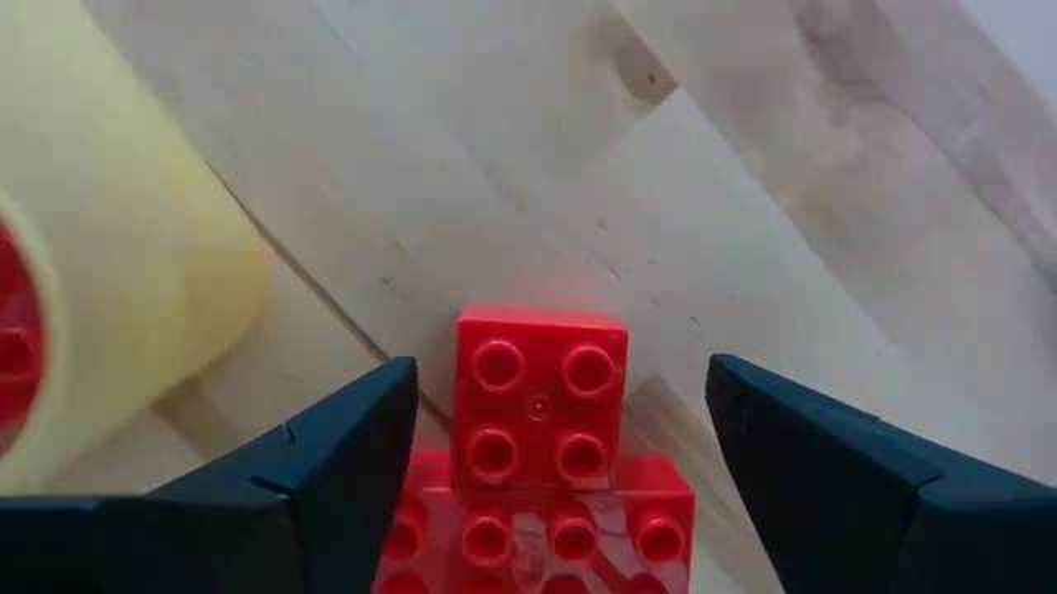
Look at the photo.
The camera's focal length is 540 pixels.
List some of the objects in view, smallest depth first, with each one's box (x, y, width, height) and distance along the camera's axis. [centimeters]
1. red toy brick: [453, 307, 175, 181]; 10.0 cm
2. red toy brick: [373, 452, 321, 142]; 10.2 cm

